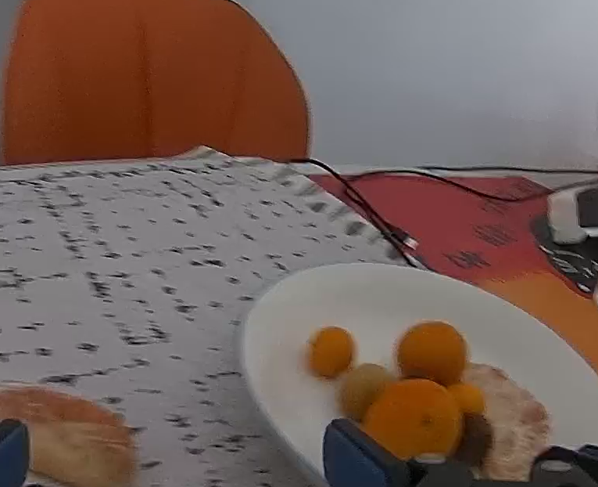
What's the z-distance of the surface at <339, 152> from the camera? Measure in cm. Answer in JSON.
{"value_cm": 126.7}
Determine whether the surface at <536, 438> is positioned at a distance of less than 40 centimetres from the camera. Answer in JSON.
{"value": true}
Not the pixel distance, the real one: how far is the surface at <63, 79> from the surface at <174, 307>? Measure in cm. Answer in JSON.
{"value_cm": 46.0}
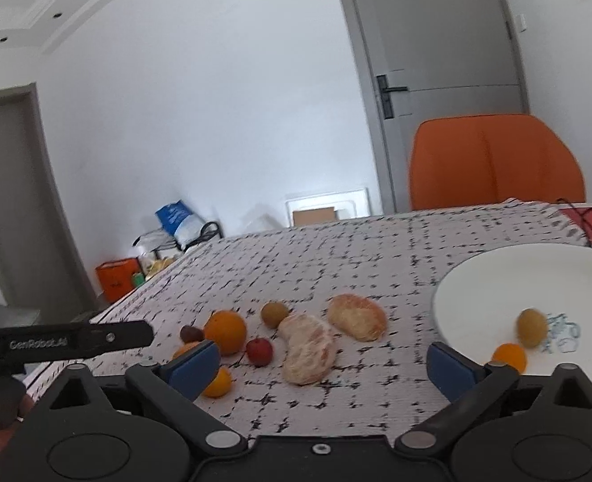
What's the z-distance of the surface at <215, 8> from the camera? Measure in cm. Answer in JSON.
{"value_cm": 159.0}
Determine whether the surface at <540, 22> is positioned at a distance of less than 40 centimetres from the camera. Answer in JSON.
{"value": false}
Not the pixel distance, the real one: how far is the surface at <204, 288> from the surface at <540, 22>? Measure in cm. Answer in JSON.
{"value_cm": 162.3}
